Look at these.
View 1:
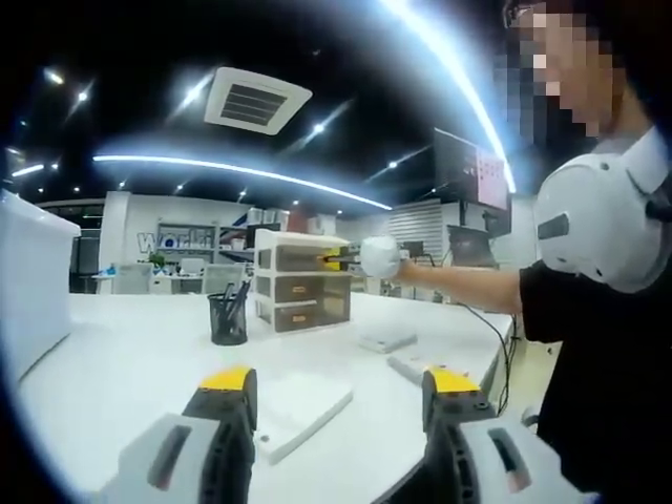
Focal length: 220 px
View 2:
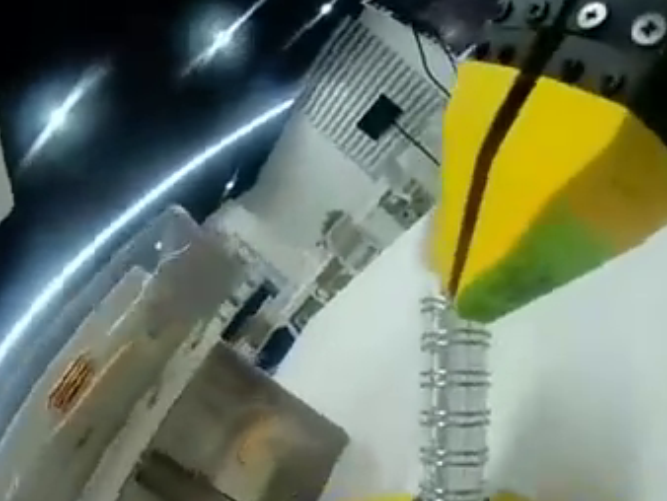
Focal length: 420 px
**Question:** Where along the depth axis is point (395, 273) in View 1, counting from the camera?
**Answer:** 39.9 centimetres

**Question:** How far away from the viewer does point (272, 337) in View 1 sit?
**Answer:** 46.7 centimetres

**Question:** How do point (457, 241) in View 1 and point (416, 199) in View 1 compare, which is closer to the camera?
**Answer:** Point (457, 241) in View 1

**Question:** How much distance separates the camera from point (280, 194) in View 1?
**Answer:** 515.8 centimetres

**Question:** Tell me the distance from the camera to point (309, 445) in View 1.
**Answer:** 15.4 centimetres

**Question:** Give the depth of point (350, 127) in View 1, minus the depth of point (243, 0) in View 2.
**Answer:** -50.7 centimetres

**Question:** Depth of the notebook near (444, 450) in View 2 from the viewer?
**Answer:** 8.4 centimetres

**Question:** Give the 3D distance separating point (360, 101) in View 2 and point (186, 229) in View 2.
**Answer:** 524.4 centimetres

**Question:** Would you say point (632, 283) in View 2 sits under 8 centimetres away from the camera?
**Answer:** No

